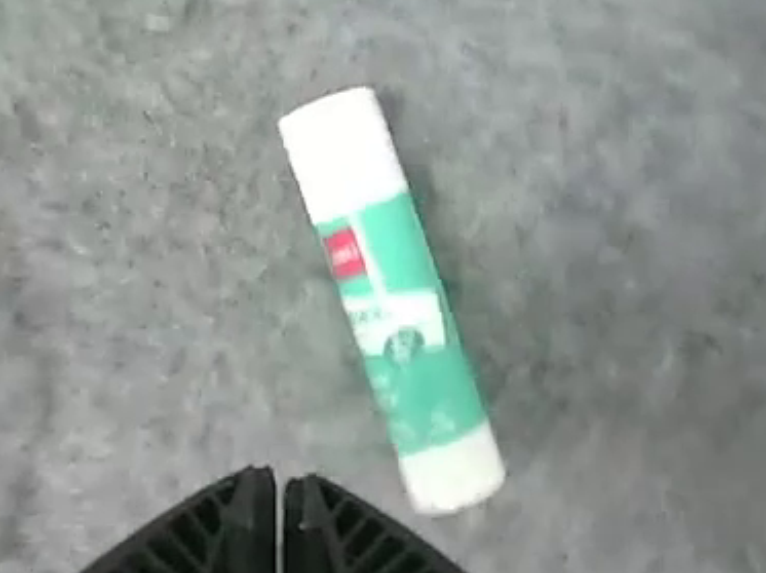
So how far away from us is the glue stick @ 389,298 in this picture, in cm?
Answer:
About 17 cm.
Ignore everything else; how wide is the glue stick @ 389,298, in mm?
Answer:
About 19 mm.
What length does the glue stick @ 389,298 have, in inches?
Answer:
About 3 in.
